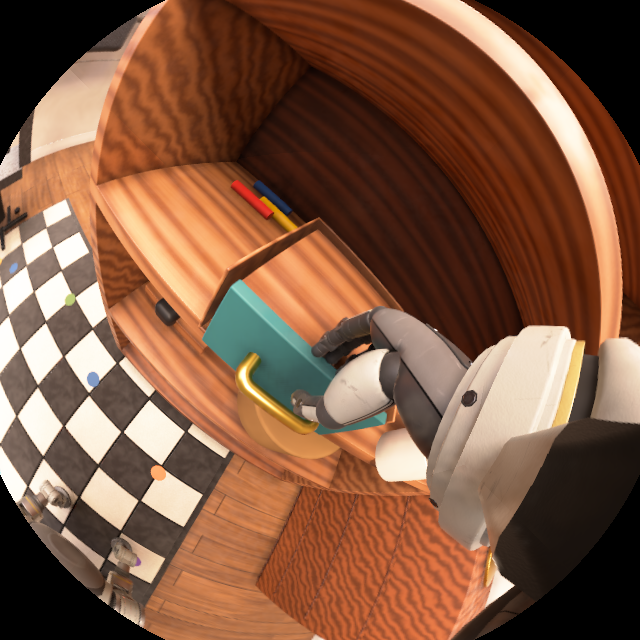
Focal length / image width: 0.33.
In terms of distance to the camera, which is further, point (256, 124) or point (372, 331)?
point (256, 124)

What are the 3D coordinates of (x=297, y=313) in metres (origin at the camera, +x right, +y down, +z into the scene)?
(-0.020, -0.006, 0.190)

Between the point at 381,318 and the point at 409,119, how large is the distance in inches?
15.00

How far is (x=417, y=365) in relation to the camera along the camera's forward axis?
6.3 cm

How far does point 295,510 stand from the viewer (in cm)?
80.1

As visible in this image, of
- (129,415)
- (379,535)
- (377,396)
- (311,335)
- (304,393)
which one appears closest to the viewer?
(377,396)

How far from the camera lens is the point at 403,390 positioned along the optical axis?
0.062 metres

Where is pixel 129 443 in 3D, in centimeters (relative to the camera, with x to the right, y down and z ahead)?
(-78.8, 51.1, 52.7)

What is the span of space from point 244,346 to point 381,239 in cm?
42.8

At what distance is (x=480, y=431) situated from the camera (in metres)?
0.027

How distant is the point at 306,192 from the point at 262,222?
0.161 metres

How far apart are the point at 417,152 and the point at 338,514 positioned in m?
1.242

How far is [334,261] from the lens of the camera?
285 mm

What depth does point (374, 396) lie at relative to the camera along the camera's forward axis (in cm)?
7.3

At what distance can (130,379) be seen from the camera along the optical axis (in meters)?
0.668

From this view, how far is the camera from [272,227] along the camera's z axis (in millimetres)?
416

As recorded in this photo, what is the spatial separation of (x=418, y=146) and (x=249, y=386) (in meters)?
0.532

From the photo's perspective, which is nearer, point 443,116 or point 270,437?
point 443,116

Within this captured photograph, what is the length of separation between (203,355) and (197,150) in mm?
570

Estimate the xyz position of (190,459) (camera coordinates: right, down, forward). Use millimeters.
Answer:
(-568, 611, 678)

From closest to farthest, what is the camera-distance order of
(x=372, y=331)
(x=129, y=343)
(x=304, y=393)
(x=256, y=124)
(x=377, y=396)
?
(x=377, y=396) < (x=372, y=331) < (x=304, y=393) < (x=256, y=124) < (x=129, y=343)

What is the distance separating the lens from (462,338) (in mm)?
550
